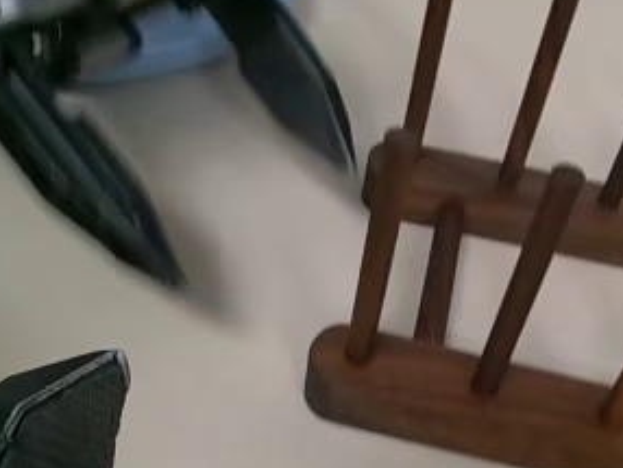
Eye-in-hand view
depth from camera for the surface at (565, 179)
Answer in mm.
The camera is 200 millimeters from the surface at (565, 179).

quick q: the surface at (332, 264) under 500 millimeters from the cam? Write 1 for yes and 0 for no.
1

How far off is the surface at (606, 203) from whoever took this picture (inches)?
Maybe 12.1 inches.

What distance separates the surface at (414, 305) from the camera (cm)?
Close to 28.2 centimeters.

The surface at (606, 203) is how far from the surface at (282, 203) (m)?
Close to 0.116 meters.

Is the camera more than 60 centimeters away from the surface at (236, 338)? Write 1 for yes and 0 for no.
0

